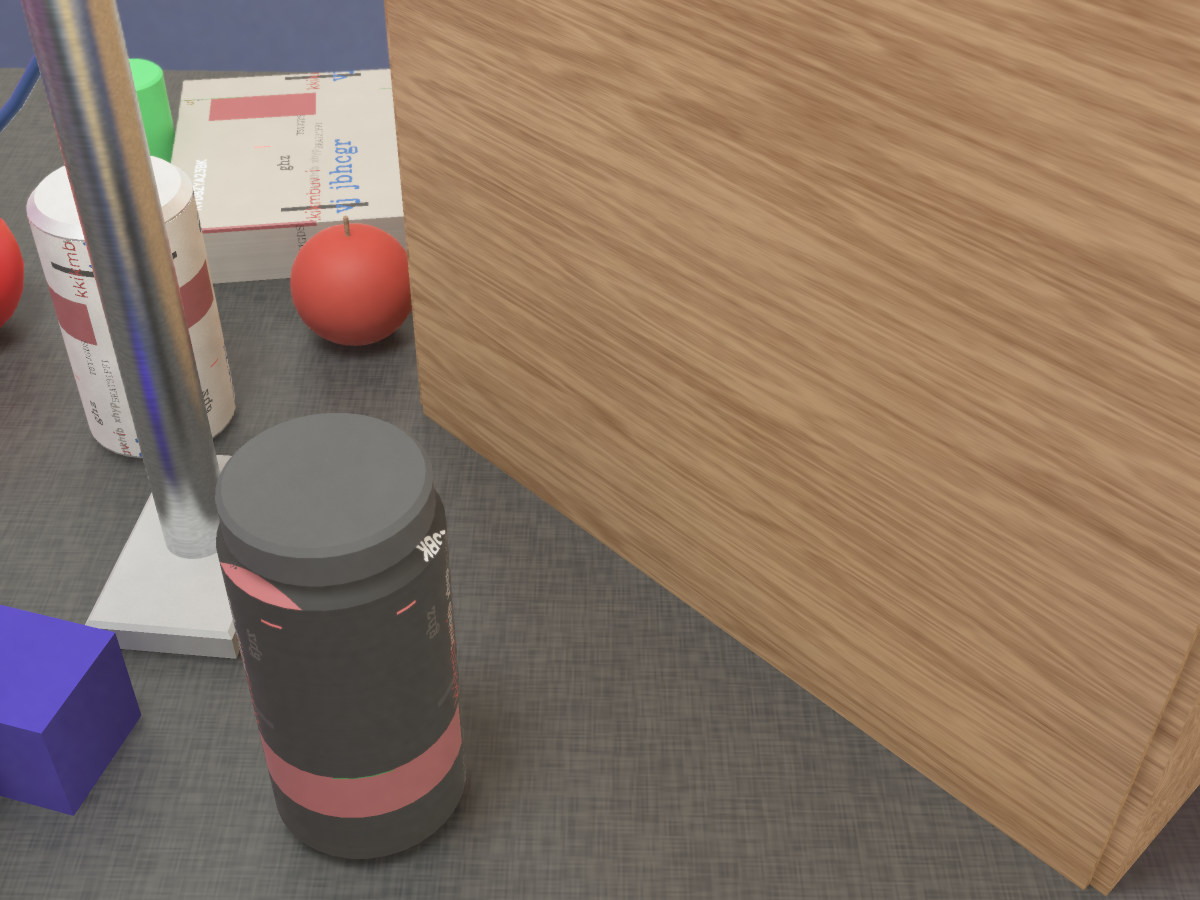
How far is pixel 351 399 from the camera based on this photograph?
666mm

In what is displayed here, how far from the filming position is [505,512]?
0.61m

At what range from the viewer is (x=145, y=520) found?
58.0cm

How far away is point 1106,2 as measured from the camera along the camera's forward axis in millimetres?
322

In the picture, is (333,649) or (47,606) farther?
(47,606)

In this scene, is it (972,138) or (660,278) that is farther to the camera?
(660,278)

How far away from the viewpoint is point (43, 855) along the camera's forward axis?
477mm

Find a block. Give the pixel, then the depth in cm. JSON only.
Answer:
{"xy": [59, 708], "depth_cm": 46.7}

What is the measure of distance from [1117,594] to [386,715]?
0.22m

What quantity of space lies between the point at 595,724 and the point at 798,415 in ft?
0.47

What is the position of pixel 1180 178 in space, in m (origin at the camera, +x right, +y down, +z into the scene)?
(0.136, -0.064, 0.329)

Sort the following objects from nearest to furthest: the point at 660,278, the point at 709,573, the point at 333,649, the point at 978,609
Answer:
1. the point at 333,649
2. the point at 978,609
3. the point at 660,278
4. the point at 709,573

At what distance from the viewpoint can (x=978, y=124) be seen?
36.2 centimetres

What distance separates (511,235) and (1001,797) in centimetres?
27.1

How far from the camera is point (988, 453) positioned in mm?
412

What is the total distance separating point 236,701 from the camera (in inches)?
20.79

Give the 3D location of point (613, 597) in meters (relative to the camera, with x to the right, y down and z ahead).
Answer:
(0.005, 0.060, 0.571)

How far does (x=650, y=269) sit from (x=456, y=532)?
6.61 inches
